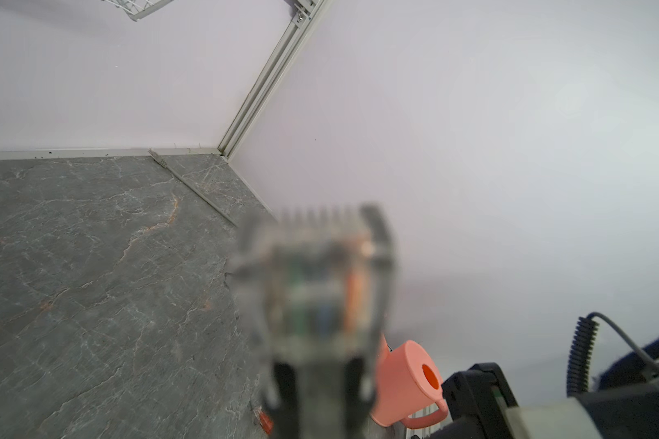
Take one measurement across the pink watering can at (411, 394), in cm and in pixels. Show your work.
Real size ≈ 14.7 cm
Opposite edges: (407, 427), (418, 344)
Size in pixels = sqrt((418 - 407)^2 + (427 - 344)^2) = 84 px
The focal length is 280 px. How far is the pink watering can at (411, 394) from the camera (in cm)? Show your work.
Depth = focal length * real size / size in pixels = 280 * 14.7 / 84 = 49.0 cm
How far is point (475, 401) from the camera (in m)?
0.162
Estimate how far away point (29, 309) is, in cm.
28.7
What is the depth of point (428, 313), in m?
0.697
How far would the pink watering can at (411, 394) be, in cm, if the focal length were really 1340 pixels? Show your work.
Depth = focal length * real size / size in pixels = 1340 * 14.7 / 84 = 234.5 cm
